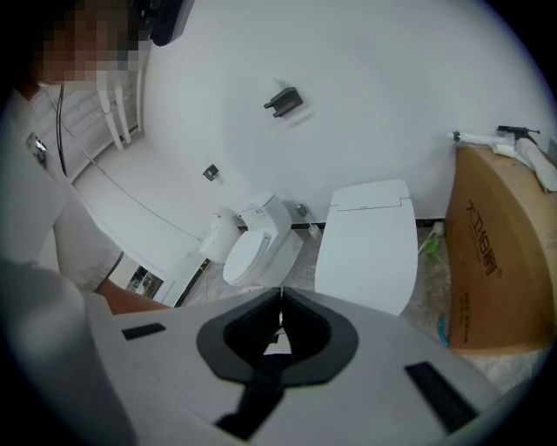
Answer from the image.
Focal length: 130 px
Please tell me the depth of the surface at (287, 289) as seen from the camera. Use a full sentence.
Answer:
From the viewpoint of this photo, the surface at (287, 289) is 9.8 centimetres away.
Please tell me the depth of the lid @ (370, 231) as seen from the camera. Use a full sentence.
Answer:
From the viewpoint of this photo, the lid @ (370, 231) is 47.8 centimetres away.
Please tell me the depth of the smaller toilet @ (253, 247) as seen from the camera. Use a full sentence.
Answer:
From the viewpoint of this photo, the smaller toilet @ (253, 247) is 92.7 centimetres away.
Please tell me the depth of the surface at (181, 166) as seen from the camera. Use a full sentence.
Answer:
From the viewpoint of this photo, the surface at (181, 166) is 161.2 centimetres away.
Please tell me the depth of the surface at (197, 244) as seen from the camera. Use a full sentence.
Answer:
From the viewpoint of this photo, the surface at (197, 244) is 215.8 centimetres away.
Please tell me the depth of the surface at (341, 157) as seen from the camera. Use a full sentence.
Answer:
From the viewpoint of this photo, the surface at (341, 157) is 69.1 centimetres away.
